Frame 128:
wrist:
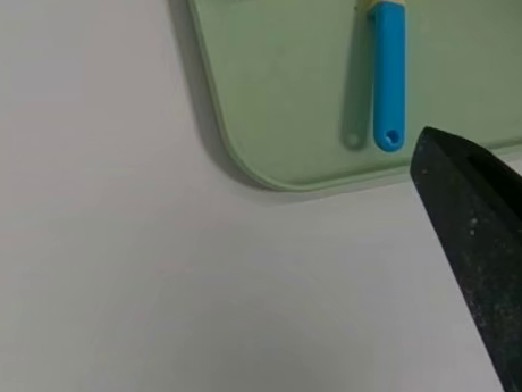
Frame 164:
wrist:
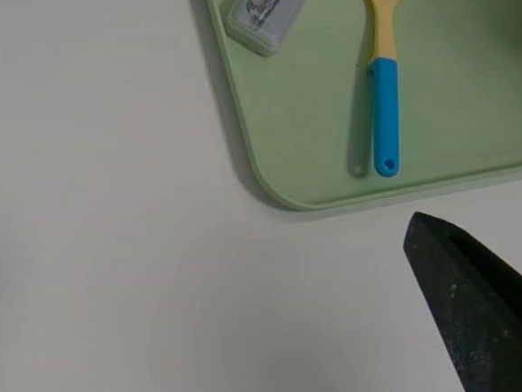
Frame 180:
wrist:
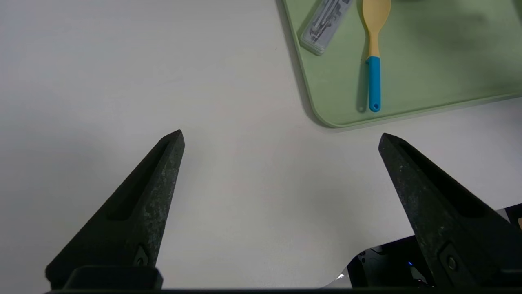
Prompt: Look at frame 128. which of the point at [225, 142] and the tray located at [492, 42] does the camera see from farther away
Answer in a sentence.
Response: The tray located at [492, 42] is more distant.

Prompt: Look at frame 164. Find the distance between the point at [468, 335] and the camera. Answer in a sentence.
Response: The point at [468, 335] sits about 4 inches away.

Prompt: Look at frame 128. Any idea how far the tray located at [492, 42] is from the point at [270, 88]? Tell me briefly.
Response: Close to 5 inches.

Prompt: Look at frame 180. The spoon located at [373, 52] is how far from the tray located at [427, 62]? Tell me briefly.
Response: Just about 4 inches.

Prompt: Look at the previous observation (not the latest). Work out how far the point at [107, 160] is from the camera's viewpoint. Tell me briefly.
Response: About 12 inches from the camera.

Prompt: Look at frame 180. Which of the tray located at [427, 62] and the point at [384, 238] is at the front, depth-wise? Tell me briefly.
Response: Going with the point at [384, 238].

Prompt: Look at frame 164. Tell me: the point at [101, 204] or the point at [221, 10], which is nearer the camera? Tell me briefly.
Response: the point at [101, 204]

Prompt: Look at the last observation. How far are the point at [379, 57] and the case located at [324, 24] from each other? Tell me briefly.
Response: Close to 3 inches.

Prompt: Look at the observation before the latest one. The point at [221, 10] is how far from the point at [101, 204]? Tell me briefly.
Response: Straight line: 6 inches.

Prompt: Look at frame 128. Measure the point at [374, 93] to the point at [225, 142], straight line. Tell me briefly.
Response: Close to 3 inches.

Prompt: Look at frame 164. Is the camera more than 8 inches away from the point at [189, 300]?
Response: Yes.

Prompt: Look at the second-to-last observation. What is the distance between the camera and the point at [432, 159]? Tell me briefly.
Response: Roughly 15 inches.

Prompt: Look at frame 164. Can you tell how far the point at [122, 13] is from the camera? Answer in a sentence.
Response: I'd estimate 13 inches.

